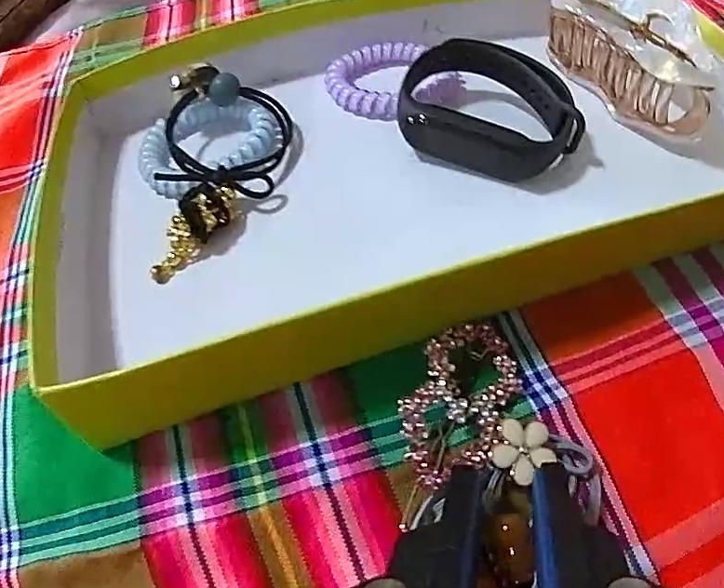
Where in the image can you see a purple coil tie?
(370, 60)

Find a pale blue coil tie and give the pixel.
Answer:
(164,155)

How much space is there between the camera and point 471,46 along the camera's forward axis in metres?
0.203

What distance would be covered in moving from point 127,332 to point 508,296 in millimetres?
116

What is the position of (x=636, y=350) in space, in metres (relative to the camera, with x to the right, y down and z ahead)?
(0.079, 0.016, 0.152)

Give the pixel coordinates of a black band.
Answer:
[489, 123]

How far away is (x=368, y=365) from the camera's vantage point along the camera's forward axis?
15.7cm

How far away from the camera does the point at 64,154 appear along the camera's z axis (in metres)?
0.189

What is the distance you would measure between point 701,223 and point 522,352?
7.1 cm

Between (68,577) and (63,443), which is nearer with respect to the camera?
(68,577)

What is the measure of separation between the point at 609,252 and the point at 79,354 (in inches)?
6.19

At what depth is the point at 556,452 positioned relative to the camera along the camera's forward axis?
0.132 metres

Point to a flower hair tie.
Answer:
(524, 446)

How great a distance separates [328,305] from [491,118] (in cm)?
12.3

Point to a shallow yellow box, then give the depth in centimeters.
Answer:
[420,290], 13.5 centimeters

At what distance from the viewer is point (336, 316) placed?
13.4 centimetres

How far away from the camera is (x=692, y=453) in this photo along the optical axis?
0.430 ft

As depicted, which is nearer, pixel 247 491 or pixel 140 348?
pixel 247 491

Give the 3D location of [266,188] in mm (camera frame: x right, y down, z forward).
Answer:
(-35, -37, 199)

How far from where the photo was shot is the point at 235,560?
0.129m

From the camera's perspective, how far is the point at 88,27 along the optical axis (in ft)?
0.974

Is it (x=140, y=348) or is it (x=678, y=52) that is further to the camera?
(x=678, y=52)
